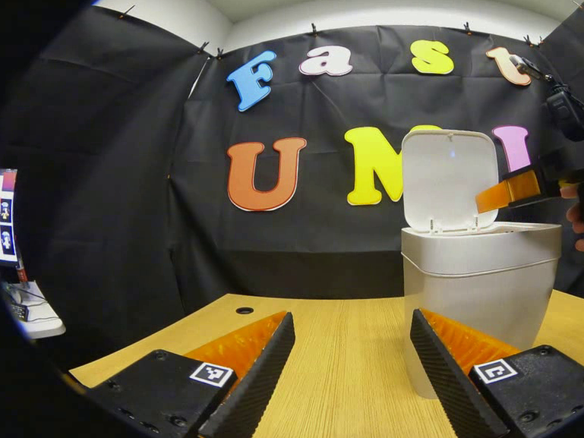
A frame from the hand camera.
the surface at (x=301, y=35) camera distance: 86.6 centimetres.
camera range to the surface at (x=404, y=357): 36.3 centimetres.
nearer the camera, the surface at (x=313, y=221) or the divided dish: Divided dish not found.
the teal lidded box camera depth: Not in frame.
